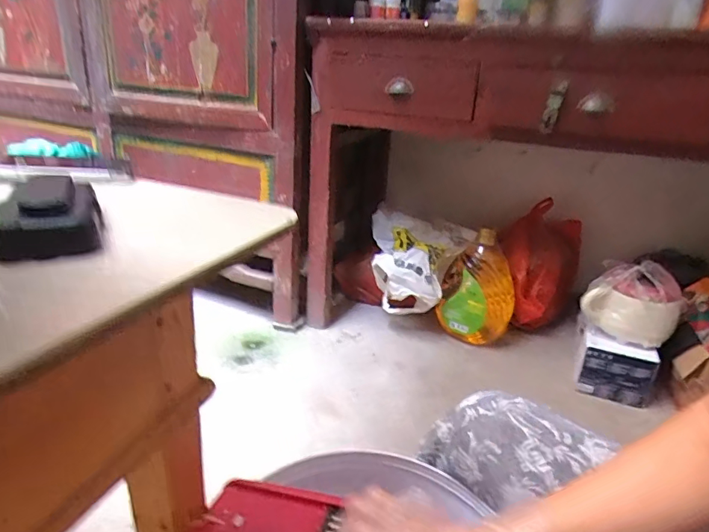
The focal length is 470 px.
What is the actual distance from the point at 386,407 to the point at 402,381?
114 mm

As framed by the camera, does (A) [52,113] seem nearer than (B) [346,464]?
No

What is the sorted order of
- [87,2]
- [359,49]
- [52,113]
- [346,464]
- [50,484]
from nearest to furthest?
[50,484], [346,464], [359,49], [87,2], [52,113]

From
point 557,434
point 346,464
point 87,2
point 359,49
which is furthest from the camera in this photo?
point 87,2

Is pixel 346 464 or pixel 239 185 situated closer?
pixel 346 464

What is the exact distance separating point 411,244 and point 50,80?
1.15 m

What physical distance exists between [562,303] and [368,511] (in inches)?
47.36

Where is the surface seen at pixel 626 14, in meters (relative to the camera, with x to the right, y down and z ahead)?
(0.658, -0.608, 1.129)

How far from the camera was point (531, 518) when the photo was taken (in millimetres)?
346

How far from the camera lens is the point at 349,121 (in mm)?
1162

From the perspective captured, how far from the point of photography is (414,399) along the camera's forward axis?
1.16m

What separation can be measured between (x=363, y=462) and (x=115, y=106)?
47.49 inches

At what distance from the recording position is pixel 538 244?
56.02 inches

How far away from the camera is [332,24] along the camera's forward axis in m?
1.09

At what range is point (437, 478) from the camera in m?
0.51

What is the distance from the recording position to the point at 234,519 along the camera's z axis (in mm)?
426

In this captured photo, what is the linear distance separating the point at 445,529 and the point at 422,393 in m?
0.84

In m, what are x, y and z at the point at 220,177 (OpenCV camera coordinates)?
(-0.367, -0.243, 1.281)

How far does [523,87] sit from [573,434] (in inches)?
34.52

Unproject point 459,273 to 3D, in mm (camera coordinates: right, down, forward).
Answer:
(310, 22, 1378)

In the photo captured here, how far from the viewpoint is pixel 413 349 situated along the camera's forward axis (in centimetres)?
134.1

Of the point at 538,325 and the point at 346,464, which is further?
the point at 538,325

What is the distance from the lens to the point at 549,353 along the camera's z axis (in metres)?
1.28
